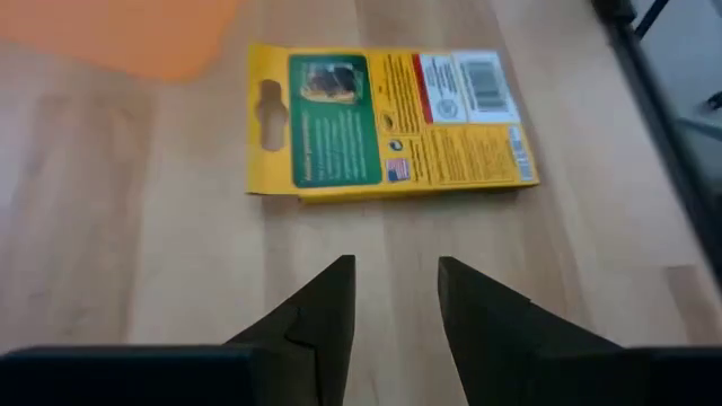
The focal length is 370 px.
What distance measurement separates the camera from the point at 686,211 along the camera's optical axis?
0.167 meters

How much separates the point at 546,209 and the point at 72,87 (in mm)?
205

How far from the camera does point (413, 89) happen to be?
0.512 ft

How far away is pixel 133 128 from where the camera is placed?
0.145 meters

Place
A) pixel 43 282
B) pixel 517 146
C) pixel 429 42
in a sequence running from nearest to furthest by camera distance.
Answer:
1. pixel 43 282
2. pixel 517 146
3. pixel 429 42

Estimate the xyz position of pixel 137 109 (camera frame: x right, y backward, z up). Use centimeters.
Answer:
(-9.3, -14.8, 4.0)

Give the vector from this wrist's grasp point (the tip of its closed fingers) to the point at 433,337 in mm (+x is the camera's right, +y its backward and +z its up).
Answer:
(15, -22, -28)

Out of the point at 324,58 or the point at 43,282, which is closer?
the point at 43,282

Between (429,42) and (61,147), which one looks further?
(429,42)

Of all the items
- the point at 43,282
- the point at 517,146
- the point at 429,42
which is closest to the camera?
the point at 43,282

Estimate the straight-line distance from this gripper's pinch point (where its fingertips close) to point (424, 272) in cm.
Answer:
3.4

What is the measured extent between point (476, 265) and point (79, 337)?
0.459 feet

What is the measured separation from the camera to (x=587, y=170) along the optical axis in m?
0.168

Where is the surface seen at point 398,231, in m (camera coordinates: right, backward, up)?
(0.014, -0.144, -0.010)

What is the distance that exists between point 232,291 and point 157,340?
0.091 feet

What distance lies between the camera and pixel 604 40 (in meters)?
0.201

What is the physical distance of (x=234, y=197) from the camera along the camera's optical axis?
0.140 m

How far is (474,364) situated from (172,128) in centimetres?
14.0

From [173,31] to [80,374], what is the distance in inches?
6.74

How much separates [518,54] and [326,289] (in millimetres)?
169

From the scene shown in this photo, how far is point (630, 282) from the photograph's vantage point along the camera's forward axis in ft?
0.492

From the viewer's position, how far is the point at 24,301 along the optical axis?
4.65 inches

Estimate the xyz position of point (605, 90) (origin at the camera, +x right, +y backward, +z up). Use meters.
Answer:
(0.125, -0.187, 0.060)

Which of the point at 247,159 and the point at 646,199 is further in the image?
the point at 646,199

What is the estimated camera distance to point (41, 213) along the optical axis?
129 millimetres

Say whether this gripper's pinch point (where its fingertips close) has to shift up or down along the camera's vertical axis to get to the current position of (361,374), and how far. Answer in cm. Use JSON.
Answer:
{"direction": "down", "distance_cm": 3.8}

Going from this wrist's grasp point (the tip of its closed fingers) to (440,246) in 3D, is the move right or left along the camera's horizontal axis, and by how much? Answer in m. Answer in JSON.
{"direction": "right", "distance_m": 0.020}
